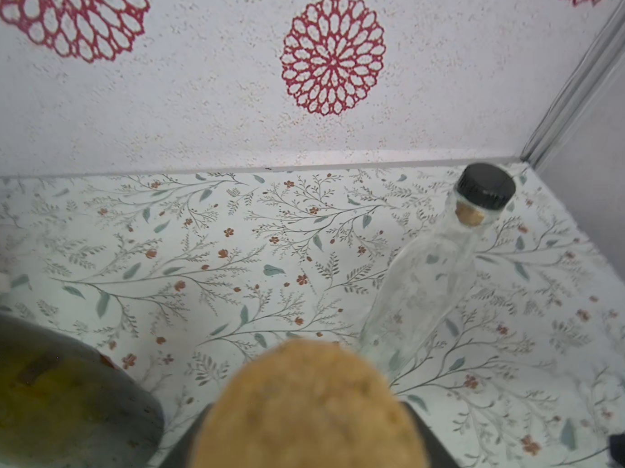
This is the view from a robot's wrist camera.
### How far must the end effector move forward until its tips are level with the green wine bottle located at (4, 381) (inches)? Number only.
1.9

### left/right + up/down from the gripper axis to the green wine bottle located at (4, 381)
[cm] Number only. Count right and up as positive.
-16.0, -4.3

